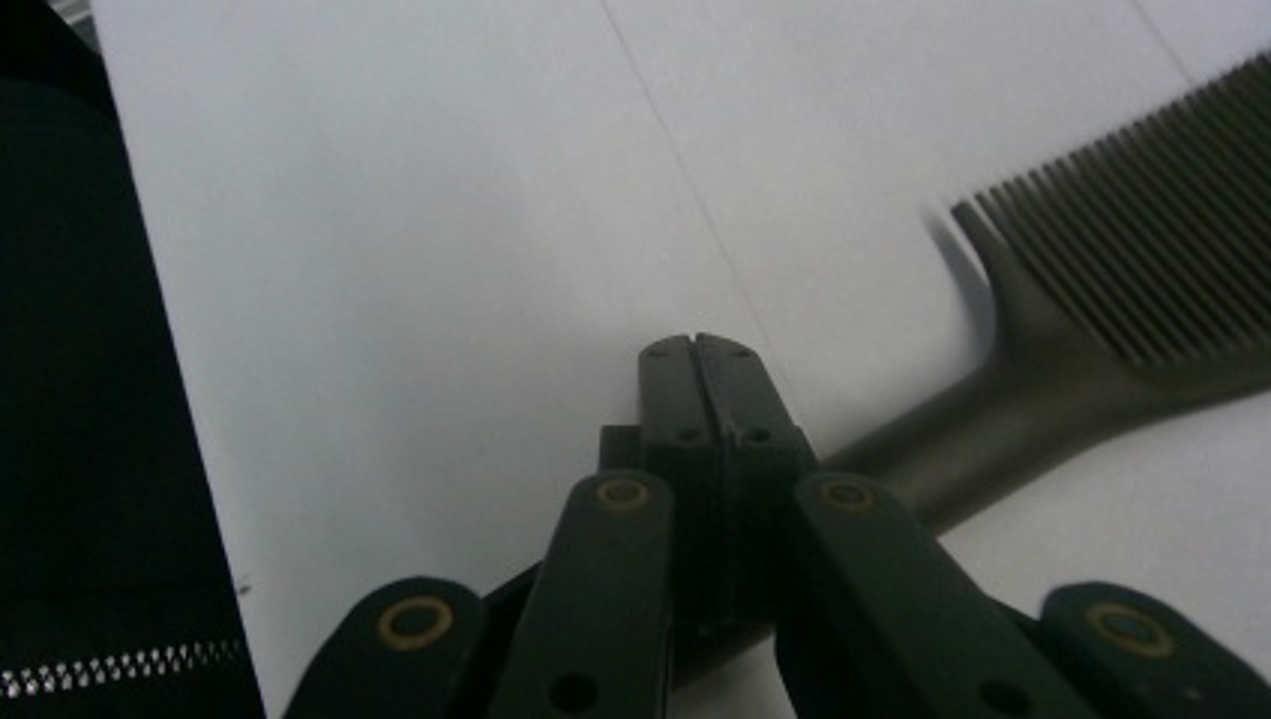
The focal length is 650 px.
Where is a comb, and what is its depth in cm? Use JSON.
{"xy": [1119, 238], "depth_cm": 11.1}
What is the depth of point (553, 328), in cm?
12.3
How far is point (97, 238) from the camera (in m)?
0.140
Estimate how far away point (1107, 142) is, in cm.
11.7
